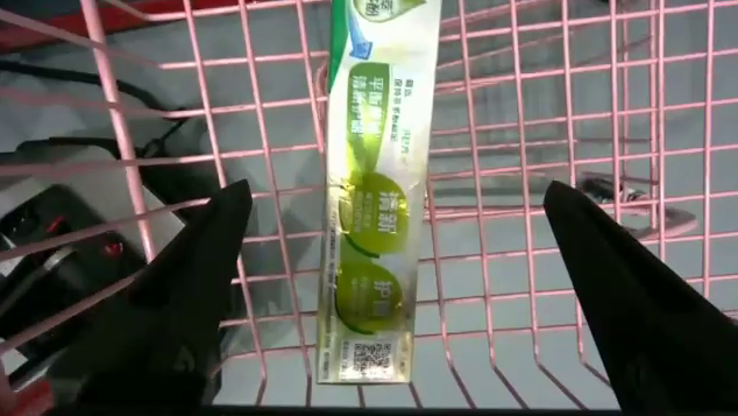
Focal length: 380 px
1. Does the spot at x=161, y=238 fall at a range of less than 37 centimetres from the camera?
No
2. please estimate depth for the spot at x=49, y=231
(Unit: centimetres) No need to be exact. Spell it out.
Sixty-two centimetres
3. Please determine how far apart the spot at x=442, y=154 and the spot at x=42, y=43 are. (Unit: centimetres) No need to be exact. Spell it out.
Eighty-four centimetres
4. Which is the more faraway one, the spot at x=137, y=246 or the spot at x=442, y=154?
The spot at x=442, y=154
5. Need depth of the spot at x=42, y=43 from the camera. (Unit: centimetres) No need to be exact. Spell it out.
Seventy-six centimetres
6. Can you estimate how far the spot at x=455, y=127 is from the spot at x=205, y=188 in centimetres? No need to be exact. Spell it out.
Fifty-two centimetres
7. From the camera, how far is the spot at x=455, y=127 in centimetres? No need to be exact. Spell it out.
Seventy-two centimetres
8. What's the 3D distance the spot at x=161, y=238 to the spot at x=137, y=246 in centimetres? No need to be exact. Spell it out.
Four centimetres
